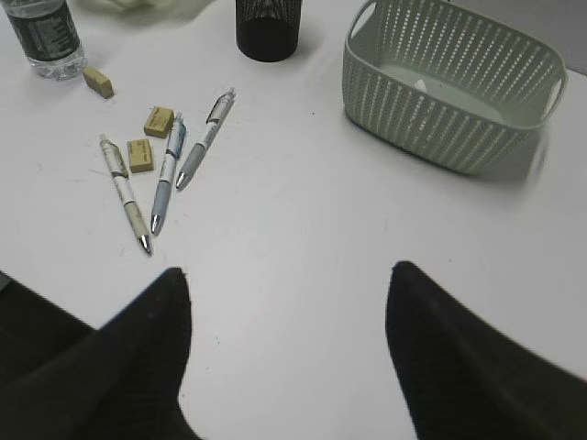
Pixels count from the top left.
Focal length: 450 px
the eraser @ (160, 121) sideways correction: Left 129 millimetres
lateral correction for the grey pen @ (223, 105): Left 67 millimetres
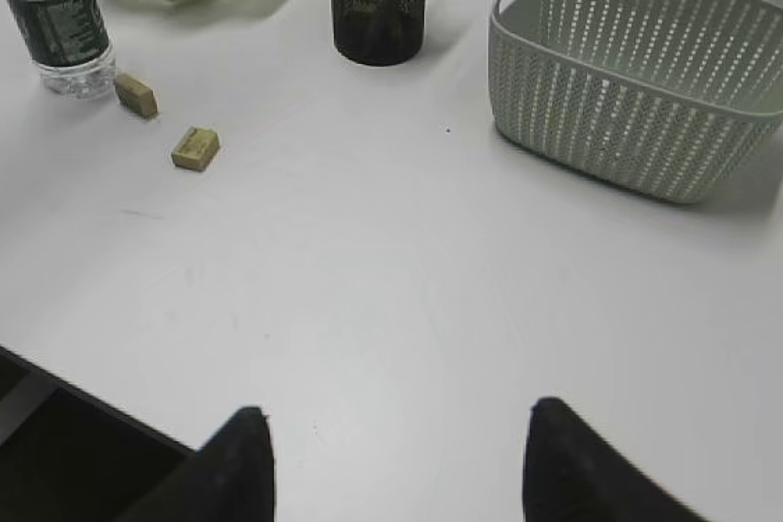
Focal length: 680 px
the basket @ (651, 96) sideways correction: Right 158 millimetres
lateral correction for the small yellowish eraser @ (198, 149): Left 136 millimetres
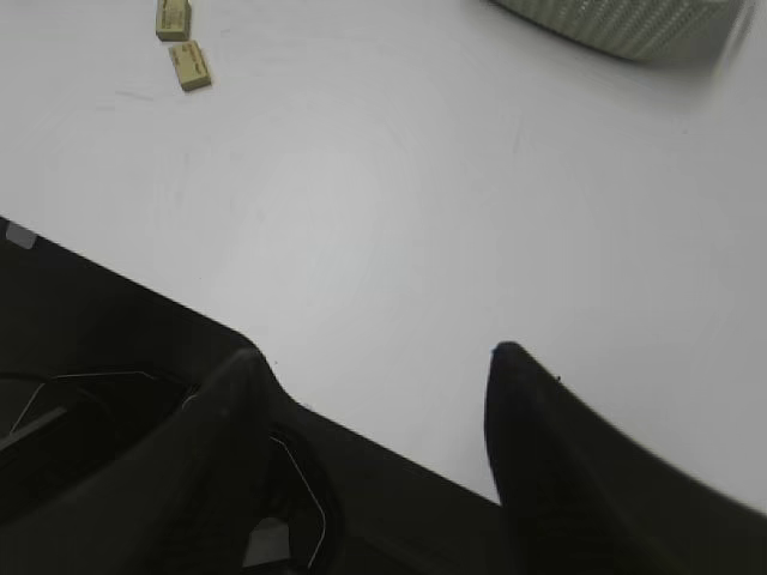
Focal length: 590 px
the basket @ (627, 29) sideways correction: Right 175 millimetres
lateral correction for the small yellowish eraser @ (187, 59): Left 133 millimetres
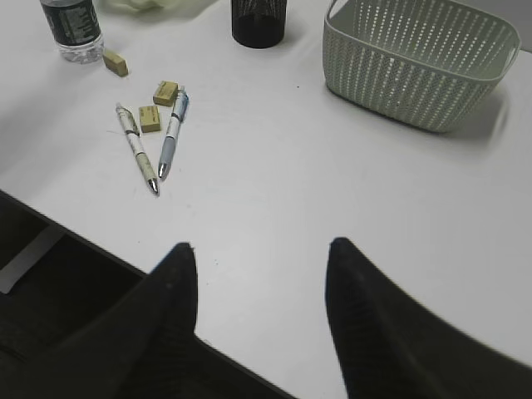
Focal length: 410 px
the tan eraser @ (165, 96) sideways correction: Left 111 millimetres
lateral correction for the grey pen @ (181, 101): Left 91 millimetres
